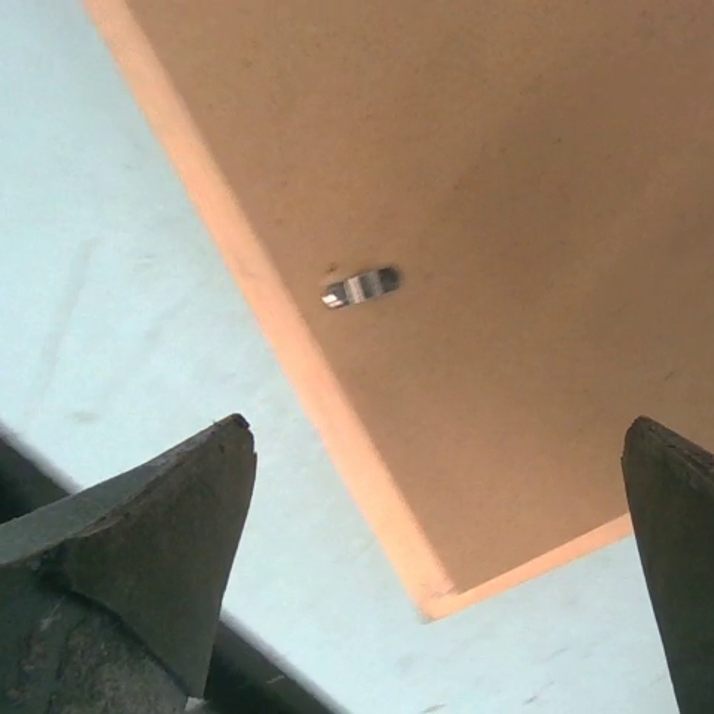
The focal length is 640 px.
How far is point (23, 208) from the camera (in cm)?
21.5
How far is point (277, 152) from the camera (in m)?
0.196
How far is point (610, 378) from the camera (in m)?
0.206
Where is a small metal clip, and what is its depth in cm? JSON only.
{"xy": [366, 286], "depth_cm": 20.0}
